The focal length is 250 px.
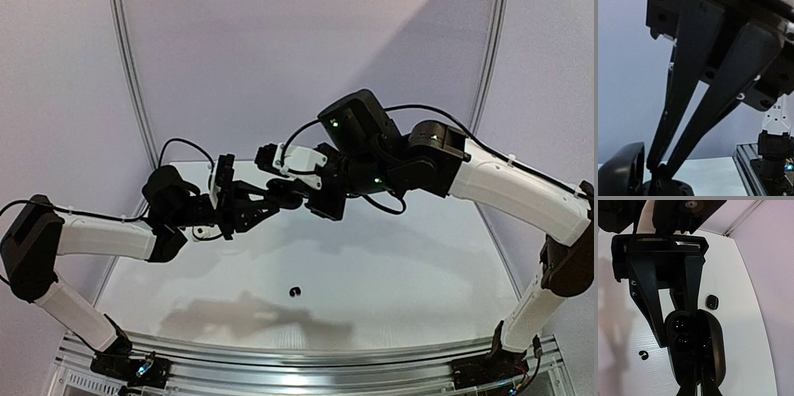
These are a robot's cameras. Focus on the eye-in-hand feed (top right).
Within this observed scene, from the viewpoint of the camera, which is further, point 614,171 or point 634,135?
point 634,135

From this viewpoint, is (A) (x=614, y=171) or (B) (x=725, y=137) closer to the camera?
(A) (x=614, y=171)

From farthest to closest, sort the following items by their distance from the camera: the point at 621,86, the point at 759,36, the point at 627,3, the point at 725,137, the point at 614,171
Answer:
the point at 725,137, the point at 621,86, the point at 627,3, the point at 759,36, the point at 614,171

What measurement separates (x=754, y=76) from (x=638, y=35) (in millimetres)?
654

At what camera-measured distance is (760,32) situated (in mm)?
105

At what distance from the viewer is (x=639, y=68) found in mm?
731

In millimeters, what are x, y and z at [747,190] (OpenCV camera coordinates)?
(130, 221, 578)

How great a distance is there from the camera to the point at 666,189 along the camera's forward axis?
98mm

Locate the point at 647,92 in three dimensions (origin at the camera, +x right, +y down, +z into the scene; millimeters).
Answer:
(-146, -16, 748)

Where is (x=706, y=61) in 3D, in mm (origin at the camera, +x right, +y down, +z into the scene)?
(4, -15, 106)

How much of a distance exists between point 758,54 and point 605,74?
0.688 metres

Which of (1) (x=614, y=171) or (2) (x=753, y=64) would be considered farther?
(2) (x=753, y=64)

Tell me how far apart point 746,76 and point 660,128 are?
42 mm

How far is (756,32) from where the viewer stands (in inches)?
4.14

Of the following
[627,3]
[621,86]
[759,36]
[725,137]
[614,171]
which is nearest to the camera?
[614,171]

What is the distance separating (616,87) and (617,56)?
9.5 cm

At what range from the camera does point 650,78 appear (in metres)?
0.739

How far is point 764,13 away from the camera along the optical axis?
115 millimetres

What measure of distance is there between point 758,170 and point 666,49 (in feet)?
1.396

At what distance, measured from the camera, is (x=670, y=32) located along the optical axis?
0.503 ft

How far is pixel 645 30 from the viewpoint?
706 mm

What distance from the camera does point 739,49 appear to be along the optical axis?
0.345ft

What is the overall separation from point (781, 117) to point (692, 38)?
1.518 feet
